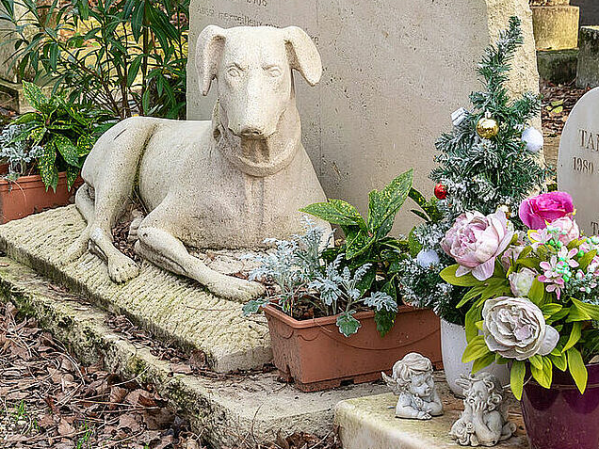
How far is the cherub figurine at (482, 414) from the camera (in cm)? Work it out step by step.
Opposite edges: (482, 372), (482, 446)
True size ≈ 20.5 cm
Size in the image = 446 − 372 = 74 px
Focal length ≈ 1310 px
Distance = focal length × true size / size in the image = 1310 × 20.5 / 74 = 362.9 cm
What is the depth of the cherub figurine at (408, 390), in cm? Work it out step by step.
Opposite edges: (406, 354), (427, 420)
True size ≈ 20.2 cm
Size in the image = √((427 − 406)² + (420 − 354)²) = 69 px
Distance = focal length × true size / size in the image = 1310 × 20.2 / 69 = 383.5 cm
